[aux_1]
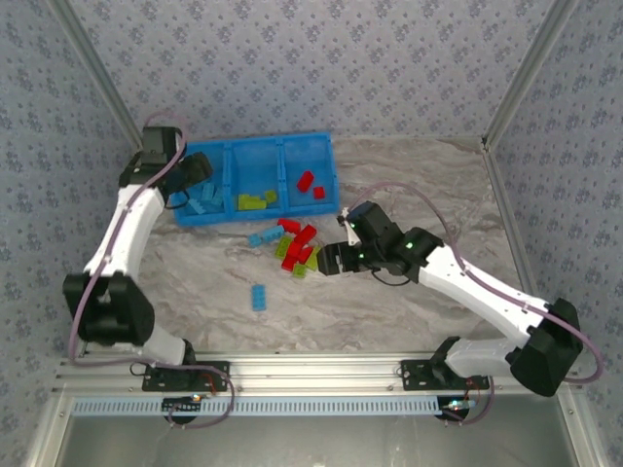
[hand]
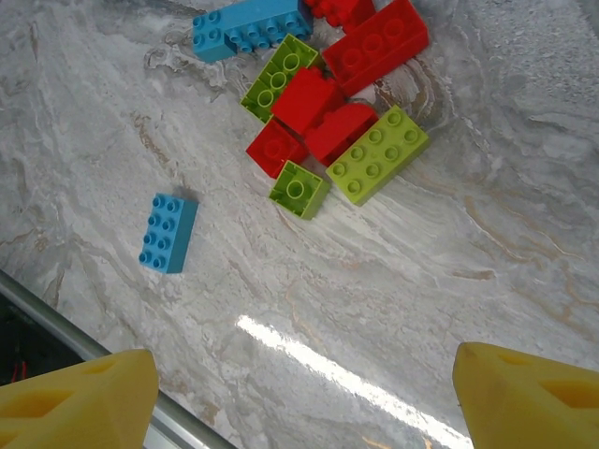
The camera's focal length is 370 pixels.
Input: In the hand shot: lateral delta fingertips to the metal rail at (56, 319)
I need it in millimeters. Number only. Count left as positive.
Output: 254
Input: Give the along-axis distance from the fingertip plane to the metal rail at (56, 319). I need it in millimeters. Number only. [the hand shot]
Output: 230
